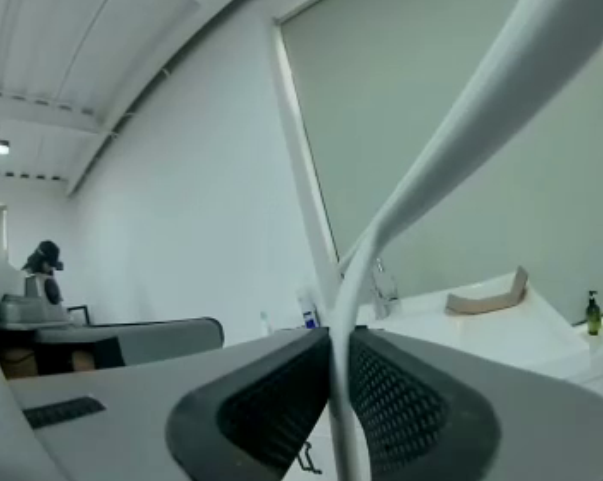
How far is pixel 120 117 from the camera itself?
1.993 m

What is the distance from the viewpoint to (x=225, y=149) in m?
1.345

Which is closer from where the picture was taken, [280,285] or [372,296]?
[372,296]

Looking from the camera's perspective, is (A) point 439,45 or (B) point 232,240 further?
(B) point 232,240

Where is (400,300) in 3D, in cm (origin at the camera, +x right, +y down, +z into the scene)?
(35.4, 22.9, 91.2)

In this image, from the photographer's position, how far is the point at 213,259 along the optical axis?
146.2 centimetres

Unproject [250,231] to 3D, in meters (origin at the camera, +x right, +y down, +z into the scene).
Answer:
(-0.248, -0.039, 1.283)

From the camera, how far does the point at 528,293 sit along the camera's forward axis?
23.46 inches

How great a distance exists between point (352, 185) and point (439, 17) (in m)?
0.952

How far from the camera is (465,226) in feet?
3.041

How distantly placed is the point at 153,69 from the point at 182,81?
12.38 inches

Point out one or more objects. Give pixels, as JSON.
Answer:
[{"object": "squeegee", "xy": [549, 36]}]

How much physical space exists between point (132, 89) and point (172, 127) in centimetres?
62.9

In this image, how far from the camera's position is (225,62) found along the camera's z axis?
1.326 metres

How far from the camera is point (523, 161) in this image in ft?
2.508

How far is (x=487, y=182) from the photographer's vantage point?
2.807ft

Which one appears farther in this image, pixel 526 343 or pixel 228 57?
pixel 228 57

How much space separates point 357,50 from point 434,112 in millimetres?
539
